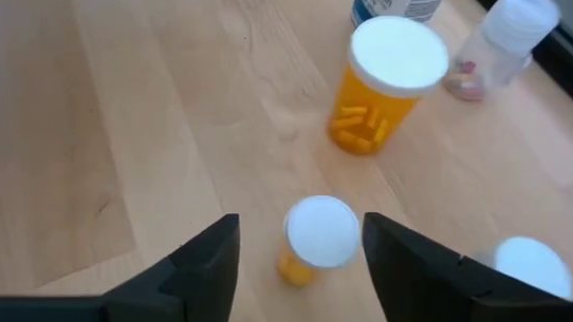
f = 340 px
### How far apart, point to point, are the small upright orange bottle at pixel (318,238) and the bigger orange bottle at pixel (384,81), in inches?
roughly 2.9 inches

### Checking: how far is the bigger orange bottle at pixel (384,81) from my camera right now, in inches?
Approximately 5.8 inches.

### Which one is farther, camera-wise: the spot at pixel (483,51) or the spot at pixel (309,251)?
I'd go with the spot at pixel (483,51).

